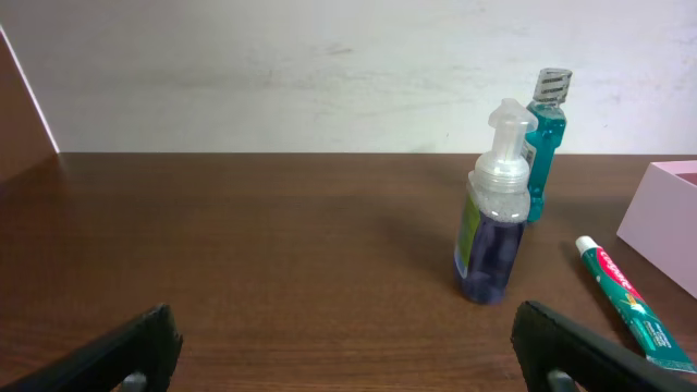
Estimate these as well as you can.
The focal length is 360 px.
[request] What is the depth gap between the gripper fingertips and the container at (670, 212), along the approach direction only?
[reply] approximately 23.5 cm
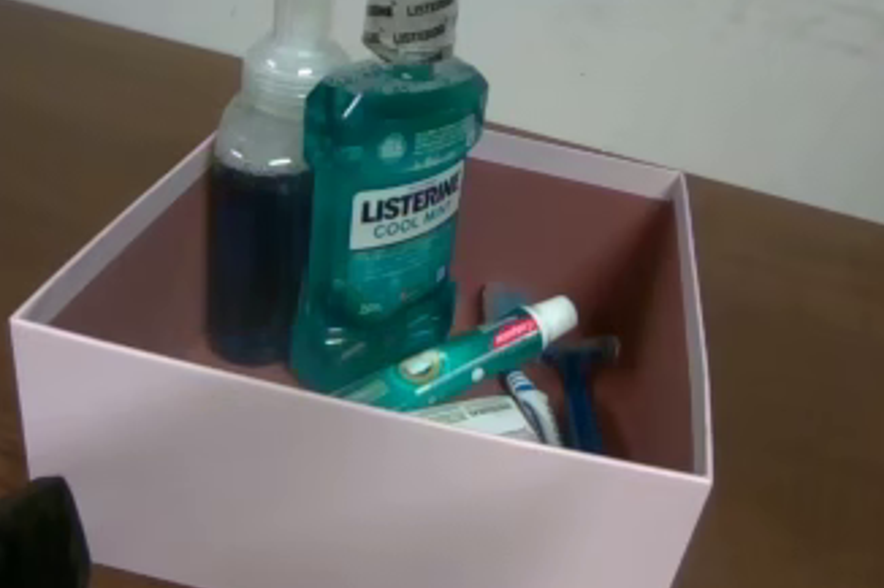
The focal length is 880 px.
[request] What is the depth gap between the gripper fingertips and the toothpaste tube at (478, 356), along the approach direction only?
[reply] approximately 23.5 cm
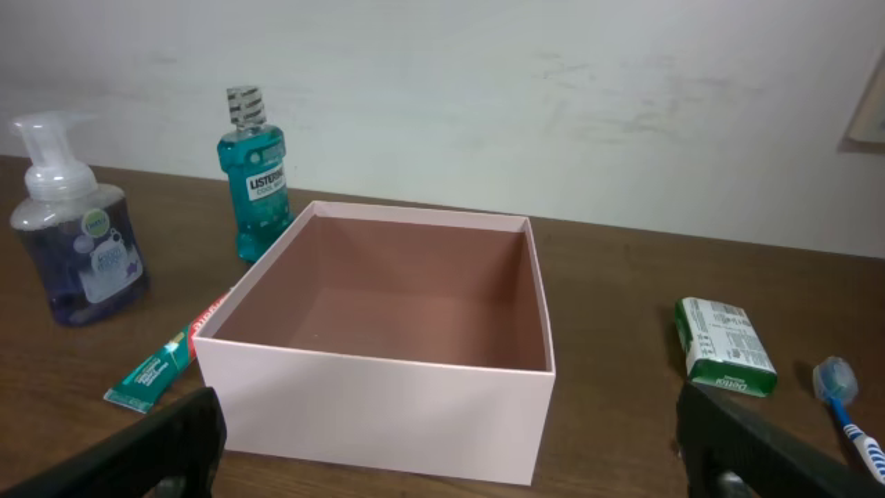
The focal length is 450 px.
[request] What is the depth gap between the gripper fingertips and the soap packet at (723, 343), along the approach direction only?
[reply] approximately 21.5 cm
